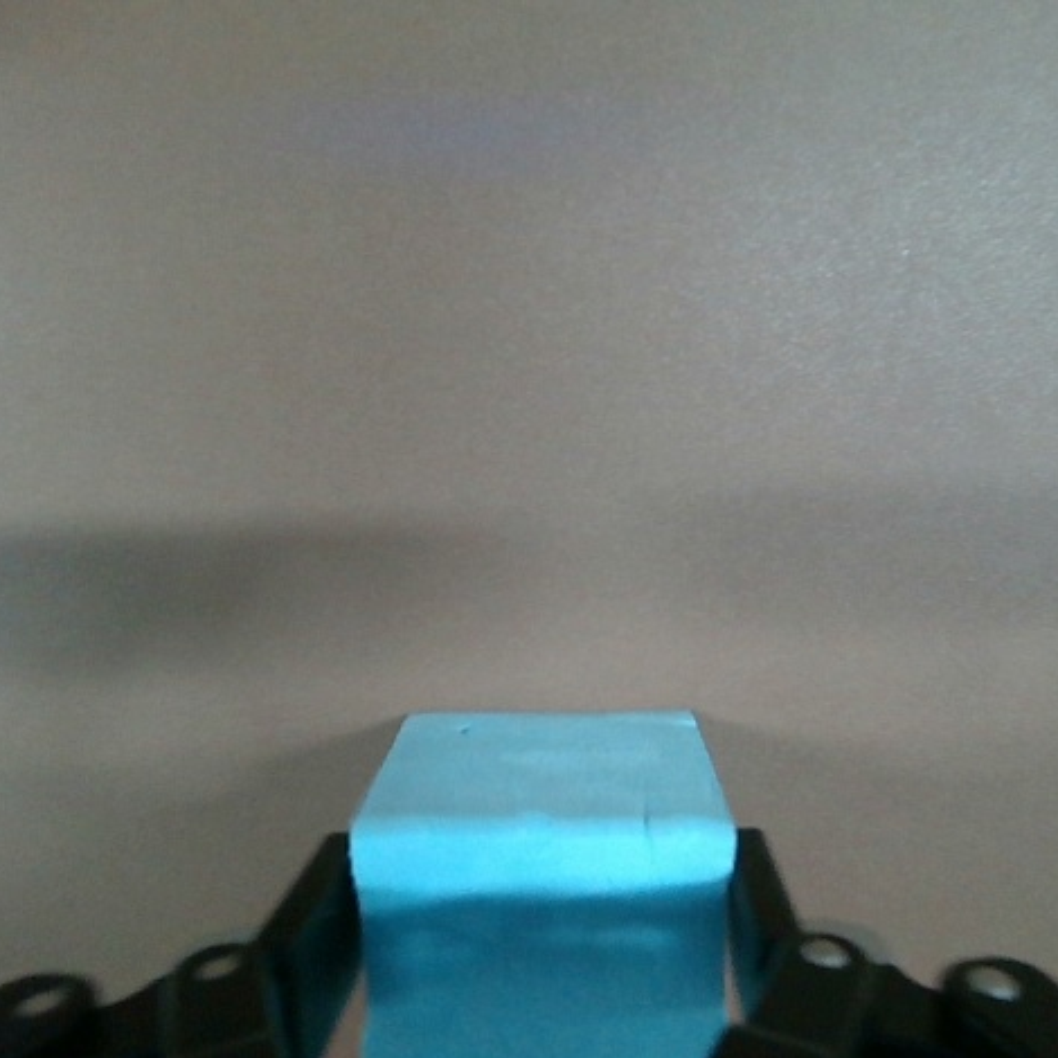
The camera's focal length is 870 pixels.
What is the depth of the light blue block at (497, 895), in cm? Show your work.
Real span: about 5.7 cm
Endpoints: (361, 895), (723, 895)
Span in pixels = 723 - 361 = 362 px
Depth = focal length * real span / span in pixels = 870 * 5.7 / 362 = 13.7 cm
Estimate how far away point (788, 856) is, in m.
0.195
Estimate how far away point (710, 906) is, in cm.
13.8
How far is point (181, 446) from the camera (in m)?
0.179
